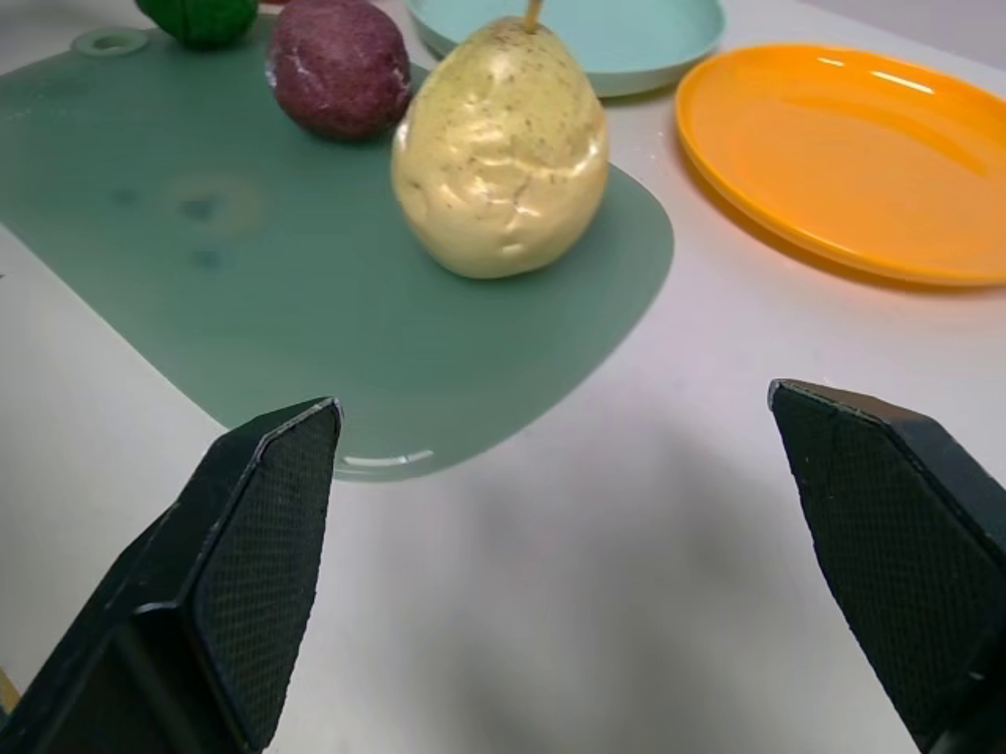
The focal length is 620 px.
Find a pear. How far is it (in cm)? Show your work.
Location: (500, 154)
Opposite edges: (443, 62), (561, 255)
Span in pixels = √((561 - 443)² + (255 - 62)²) = 226 px
Real span ≈ 7.1 cm
Distance = focal length × real span / span in pixels = 620 × 7.1 / 226 = 19.5 cm
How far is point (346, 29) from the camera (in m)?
0.251
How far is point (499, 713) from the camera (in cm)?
14.4
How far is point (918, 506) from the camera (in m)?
0.067
